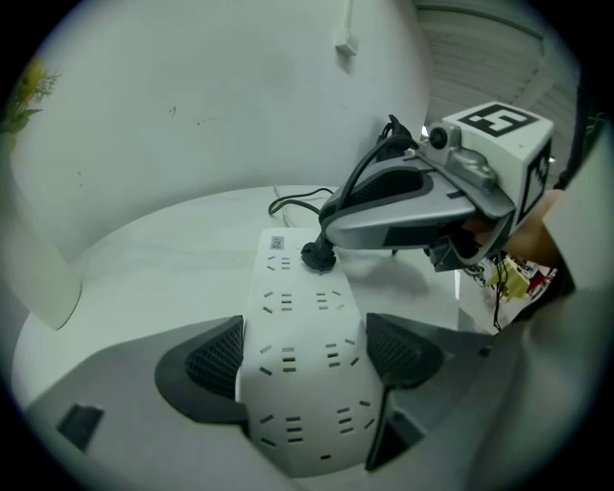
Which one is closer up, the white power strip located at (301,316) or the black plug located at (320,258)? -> the white power strip
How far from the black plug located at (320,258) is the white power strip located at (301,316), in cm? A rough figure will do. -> ~5 cm
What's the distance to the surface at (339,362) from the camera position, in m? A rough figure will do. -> ~0.07 m
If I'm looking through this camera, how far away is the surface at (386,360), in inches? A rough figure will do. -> ~2 in
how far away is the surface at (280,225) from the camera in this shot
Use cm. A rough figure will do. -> ~25 cm
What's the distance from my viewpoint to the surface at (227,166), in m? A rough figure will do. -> ~0.33 m
